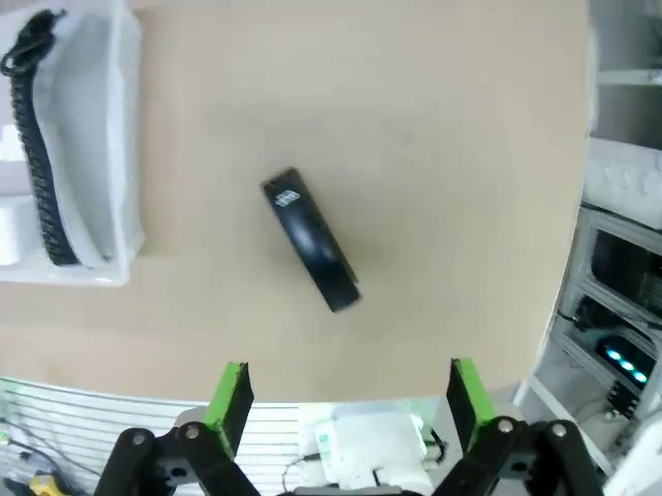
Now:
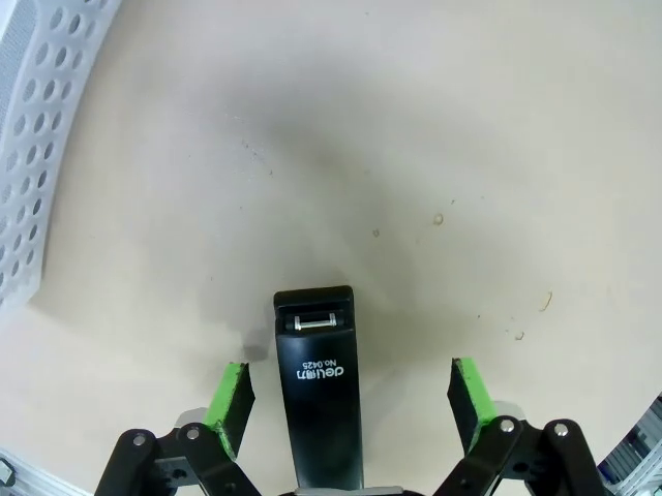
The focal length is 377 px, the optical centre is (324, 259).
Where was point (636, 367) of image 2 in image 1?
[510, 155]
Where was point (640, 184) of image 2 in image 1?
[433, 60]
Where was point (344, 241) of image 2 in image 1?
[302, 150]
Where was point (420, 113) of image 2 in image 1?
[307, 86]
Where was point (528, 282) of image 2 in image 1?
[395, 132]
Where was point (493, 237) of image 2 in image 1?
[365, 120]
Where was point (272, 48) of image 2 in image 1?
[240, 87]
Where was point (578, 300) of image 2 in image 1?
[431, 130]
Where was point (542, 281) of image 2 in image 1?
[402, 129]
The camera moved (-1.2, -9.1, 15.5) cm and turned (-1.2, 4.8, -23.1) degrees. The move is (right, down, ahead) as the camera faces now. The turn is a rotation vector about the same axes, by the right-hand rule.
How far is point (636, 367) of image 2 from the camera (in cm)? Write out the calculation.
Match in image 1: (510, 155)
Lens distortion: too large to triangulate
Depth by eye ≈ 15.2 cm
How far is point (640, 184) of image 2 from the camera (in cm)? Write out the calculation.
Match in image 1: (433, 60)
Lens distortion: too large to triangulate
Depth by eye ≈ 11.8 cm
